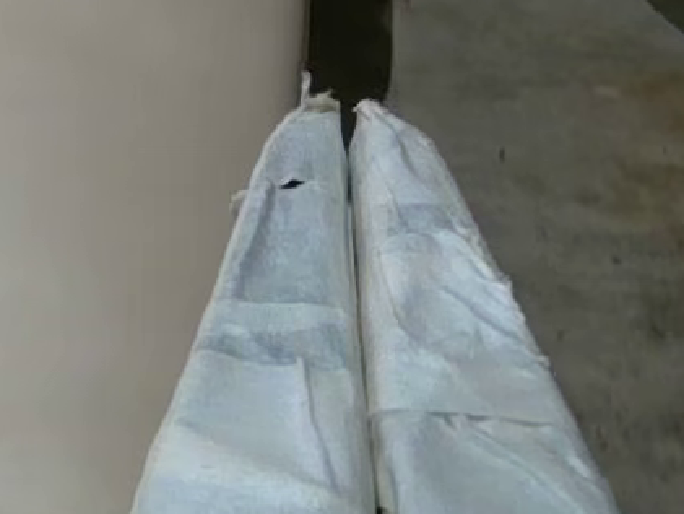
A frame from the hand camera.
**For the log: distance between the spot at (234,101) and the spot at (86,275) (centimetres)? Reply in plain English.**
Straight-line distance, the spot at (234,101) to the spot at (86,275): 12.3 centimetres.

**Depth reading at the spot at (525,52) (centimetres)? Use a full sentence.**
The range from the camera to the spot at (525,52) is 123.4 centimetres.

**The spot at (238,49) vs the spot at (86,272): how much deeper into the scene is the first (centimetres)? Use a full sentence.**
The distance from the camera to the spot at (238,49) exceeds that to the spot at (86,272) by 10.4 centimetres.

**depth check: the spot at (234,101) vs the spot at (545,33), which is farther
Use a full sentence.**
Measured from the camera, the farther of the spot at (234,101) and the spot at (545,33) is the spot at (545,33).

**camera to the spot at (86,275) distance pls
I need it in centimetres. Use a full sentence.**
The depth of the spot at (86,275) is 40.7 centimetres.

